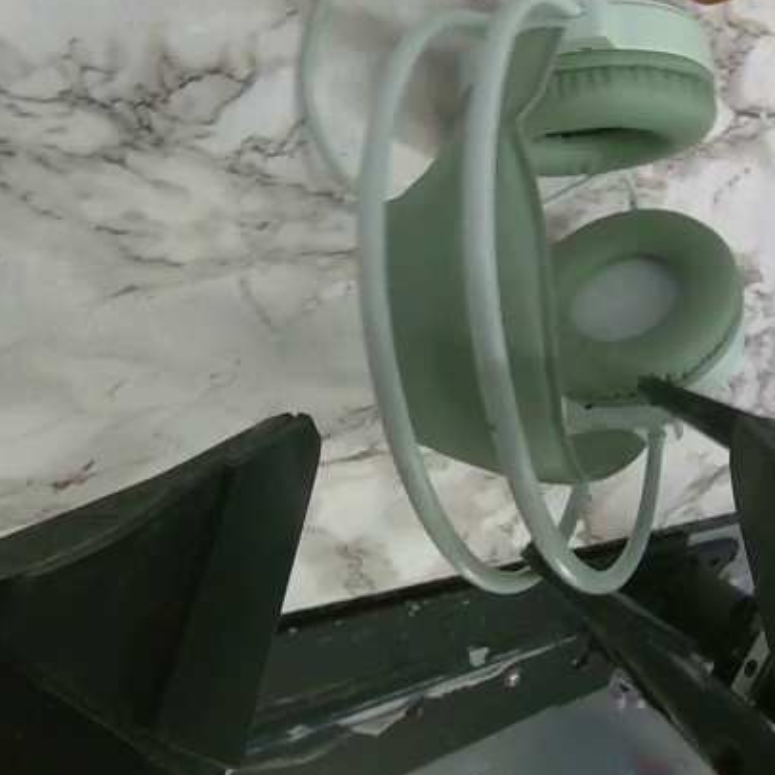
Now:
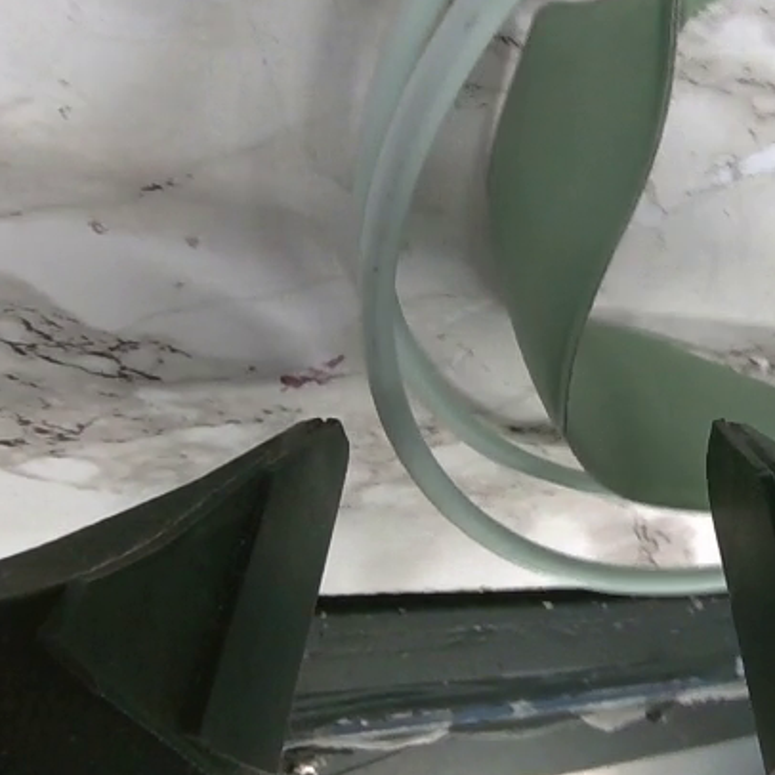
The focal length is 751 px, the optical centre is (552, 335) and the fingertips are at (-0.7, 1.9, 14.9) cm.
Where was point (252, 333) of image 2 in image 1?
[28, 457]
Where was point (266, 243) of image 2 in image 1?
[31, 398]
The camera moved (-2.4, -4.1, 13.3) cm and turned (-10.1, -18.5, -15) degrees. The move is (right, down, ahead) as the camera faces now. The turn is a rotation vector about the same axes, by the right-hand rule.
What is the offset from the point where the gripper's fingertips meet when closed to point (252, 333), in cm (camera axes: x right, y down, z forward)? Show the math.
Same point in image 1: (28, 457)
Lens distortion: small
Without the rotation = (28, 457) rotated by (10.1, 18.5, 15) degrees = (334, 226)
Disparity in y = 226 - 333 = -107 px
Pixels from centre = 226 - 335 = -109 px
Depth = (focal length * move down - pixels from centre * move ahead) / disparity = (751 * (-4.1) - (-109) * 13.3) / (-107) = (-3079.1 - (-1449.7)) / (-107) = -1629.4 / (-107) = 15.2 cm
Right of the camera = (x - centre x) * depth / focal length = (252 - 552) * 15.2 / 751 = -6.1 cm
Down from the camera = (y - centre y) * depth / focal length = (333 - 335) * 15.2 / 751 = 0.0 cm
From the fingertips = (right, down, depth) - fingertips = (-6.1, 0.0, 15.2) - (-0.7, 1.9, 14.9) = (-5.4, -1.9, 0.3) cm
Would closing now pinch that exact spot? no
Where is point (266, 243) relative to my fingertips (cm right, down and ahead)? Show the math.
Same point in image 1: (31, 398)
Lens distortion: too large to triangulate
Estimated depth ≈ 14.0 cm
Right of the camera = (x - centre x) * depth / focal length = (266 - 552) * 14.0 / 751 = -5.3 cm
Down from the camera = (y - centre y) * depth / focal length = (243 - 335) * 14.0 / 751 = -1.7 cm
From the fingertips = (right, down, depth) - fingertips = (-5.3, -1.7, 14.0) - (-0.7, 1.9, 14.9) = (-4.6, -3.6, -0.9) cm
Would closing now pinch that exact spot? no
